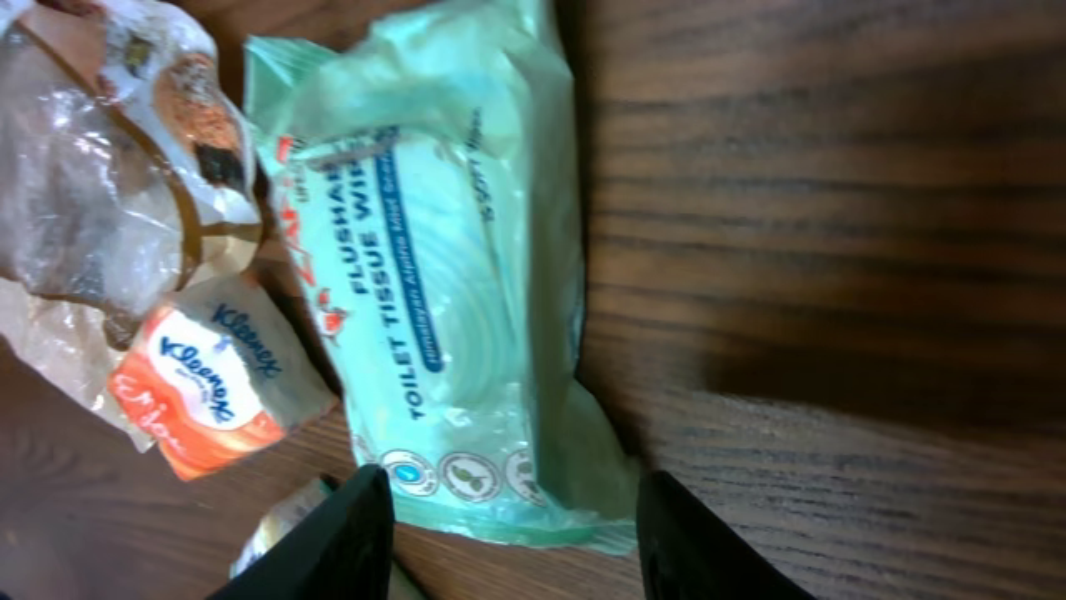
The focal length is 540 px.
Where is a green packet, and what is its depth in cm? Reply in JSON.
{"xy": [412, 127], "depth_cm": 9.4}
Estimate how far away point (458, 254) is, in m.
0.095
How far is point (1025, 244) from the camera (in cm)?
7.9
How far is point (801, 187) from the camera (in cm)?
9.1
